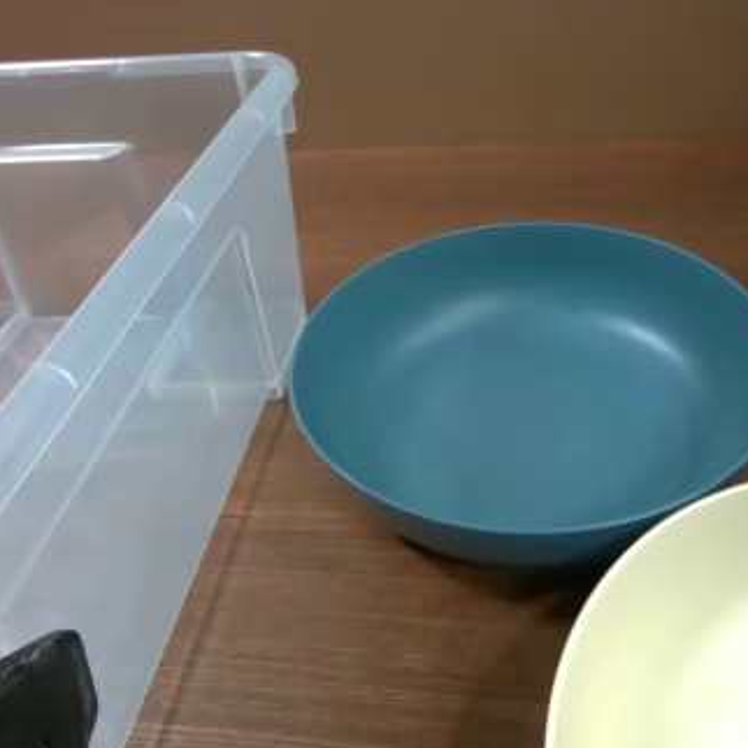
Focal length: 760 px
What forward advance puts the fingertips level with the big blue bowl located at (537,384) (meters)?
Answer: 0.259 meters
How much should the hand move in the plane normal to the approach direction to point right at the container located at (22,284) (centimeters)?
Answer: left 25.7 centimeters / down 4.8 centimeters
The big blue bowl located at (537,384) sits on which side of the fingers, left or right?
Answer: right
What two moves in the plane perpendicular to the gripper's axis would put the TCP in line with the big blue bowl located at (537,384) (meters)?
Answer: right 0.030 meters / down 0.074 meters
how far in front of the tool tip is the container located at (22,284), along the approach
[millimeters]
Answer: 338 millimeters
